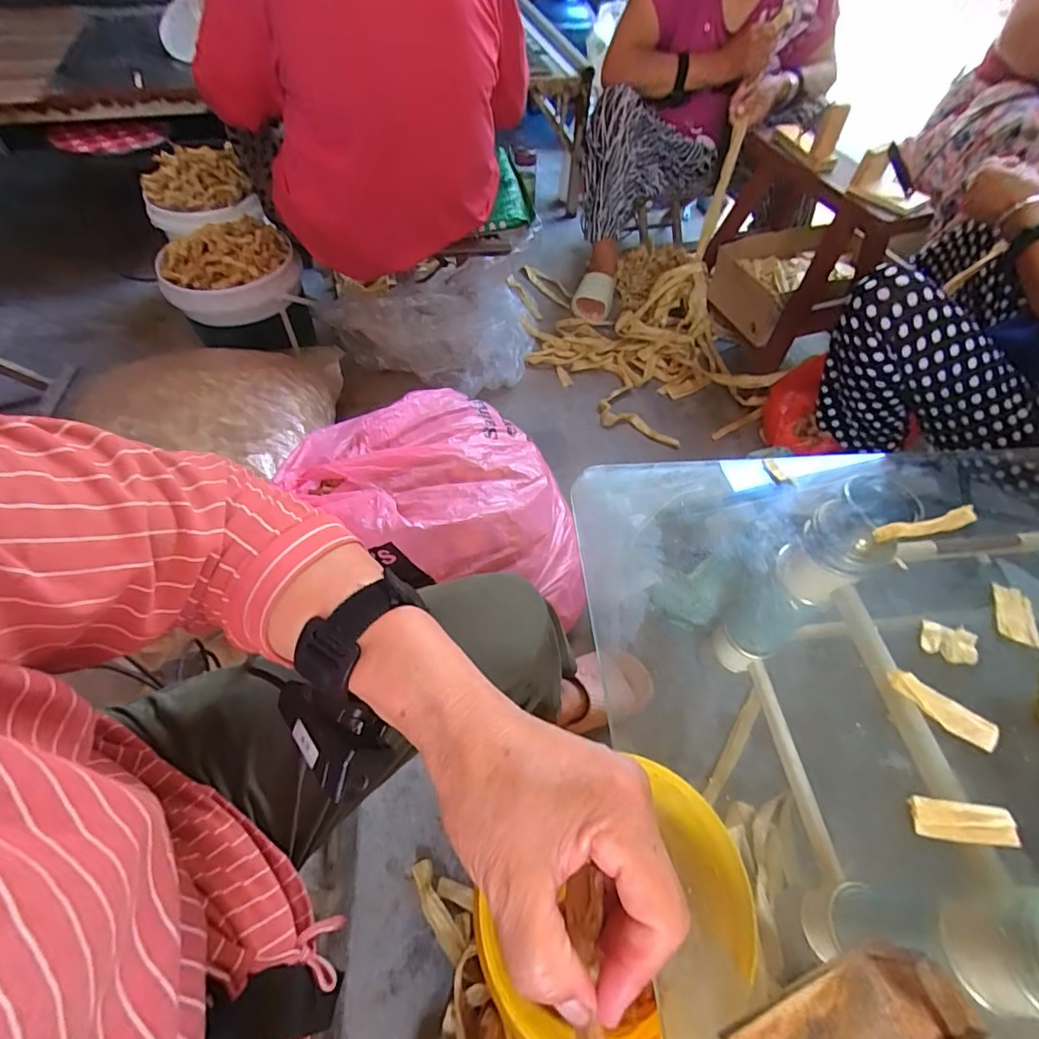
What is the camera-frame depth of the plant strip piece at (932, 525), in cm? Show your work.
Edge pixels: (873, 539), (976, 514)
Real span across the view ~ 9.4 cm
Apparent span = sqrt((976 - 873)**2 + (539 - 514)**2) = 106 px
Focal length ~ 520 px
Distance from the camera = focal length * real span / apparent span = 520 * 9.4 / 106 = 46.1 cm
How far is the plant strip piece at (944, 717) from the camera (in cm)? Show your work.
Edge pixels: (889, 678), (997, 744)
Real span across the view ~ 9.1 cm
Apparent span = sqrt((997 - 889)**2 + (744 - 678)**2) = 127 px
Distance from the camera = focal length * real span / apparent span = 520 * 9.1 / 127 = 37.3 cm
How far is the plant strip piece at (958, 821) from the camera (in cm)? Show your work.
Edge pixels: (910, 816), (1018, 831)
Real span across the view ~ 7.0 cm
Apparent span = sqrt((1018 - 910)**2 + (831 - 816)**2) = 109 px
Distance from the camera = focal length * real span / apparent span = 520 * 7.0 / 109 = 33.4 cm
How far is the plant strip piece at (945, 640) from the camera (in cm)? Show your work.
Edge pixels: (918, 638), (978, 651)
Real span across the view ~ 4.8 cm
Apparent span = sqrt((978 - 918)**2 + (651 - 638)**2) = 61 px
Distance from the camera = focal length * real span / apparent span = 520 * 4.8 / 61 = 40.9 cm
